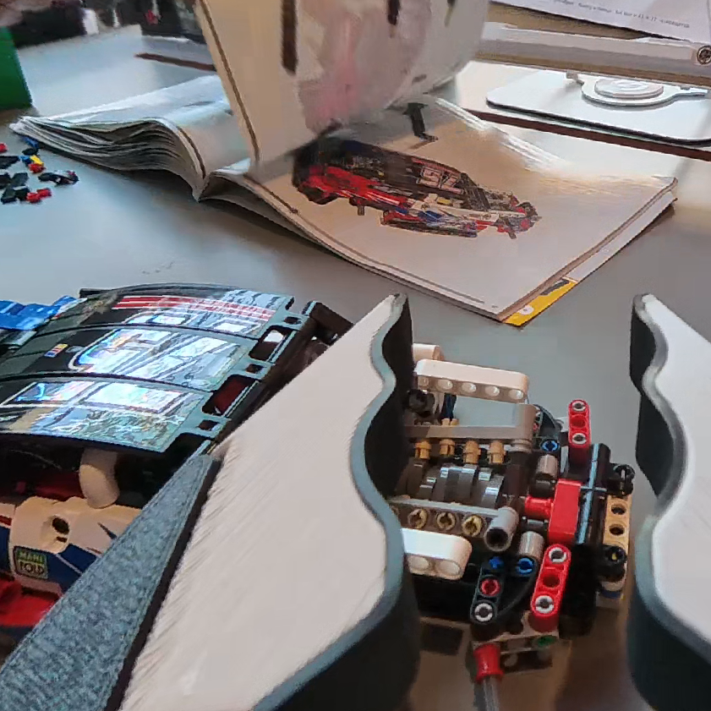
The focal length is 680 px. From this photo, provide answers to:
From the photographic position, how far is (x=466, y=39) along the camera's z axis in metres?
0.47

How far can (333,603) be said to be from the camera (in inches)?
2.90

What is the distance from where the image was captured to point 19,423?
20.1cm

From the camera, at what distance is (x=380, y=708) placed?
76mm

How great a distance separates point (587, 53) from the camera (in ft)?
1.48

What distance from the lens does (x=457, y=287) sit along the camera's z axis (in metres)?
0.36

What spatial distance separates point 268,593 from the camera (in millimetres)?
76
